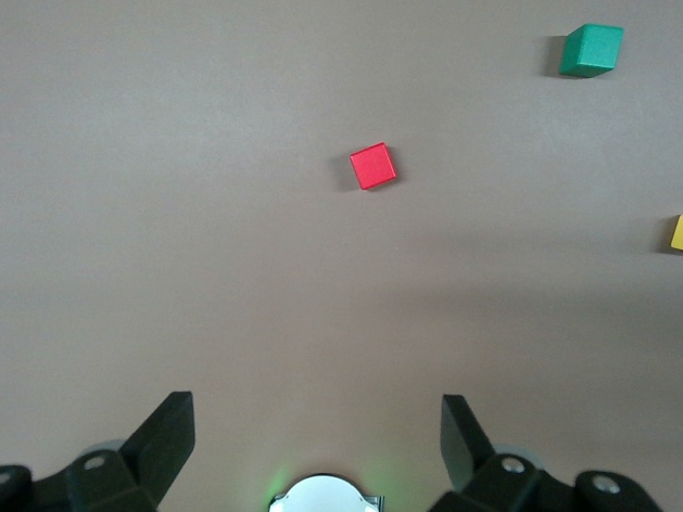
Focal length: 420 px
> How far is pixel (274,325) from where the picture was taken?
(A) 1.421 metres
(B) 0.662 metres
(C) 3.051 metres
B
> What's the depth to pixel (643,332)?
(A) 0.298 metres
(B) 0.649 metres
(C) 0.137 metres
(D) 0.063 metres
B
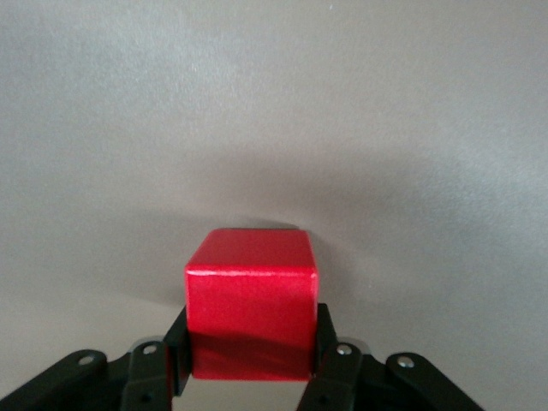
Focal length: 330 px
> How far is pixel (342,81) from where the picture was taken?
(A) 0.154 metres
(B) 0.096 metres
A
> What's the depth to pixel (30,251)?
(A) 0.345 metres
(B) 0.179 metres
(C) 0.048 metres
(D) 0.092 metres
B
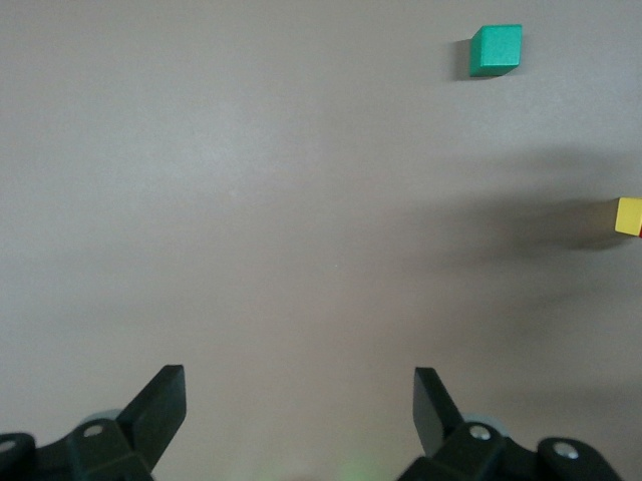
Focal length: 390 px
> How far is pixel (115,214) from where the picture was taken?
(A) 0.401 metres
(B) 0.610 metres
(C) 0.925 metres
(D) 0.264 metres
B
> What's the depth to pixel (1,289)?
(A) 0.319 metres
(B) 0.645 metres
B
